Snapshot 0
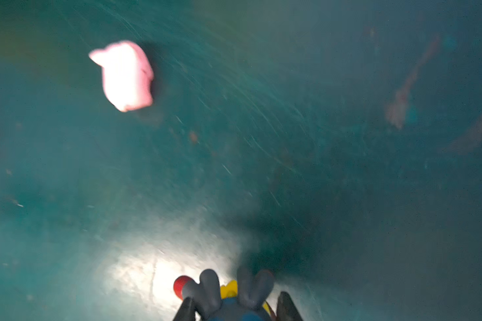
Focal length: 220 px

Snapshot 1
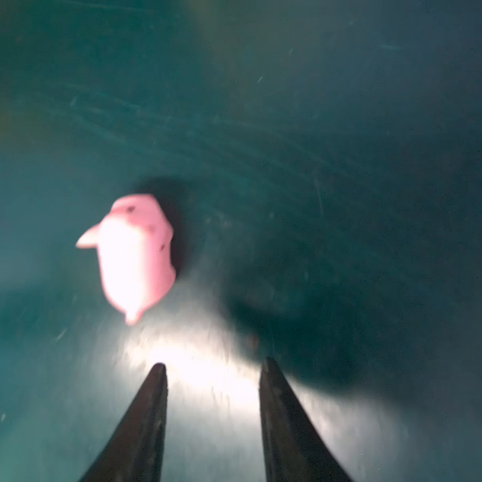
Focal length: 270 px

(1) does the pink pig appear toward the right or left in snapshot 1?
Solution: Left
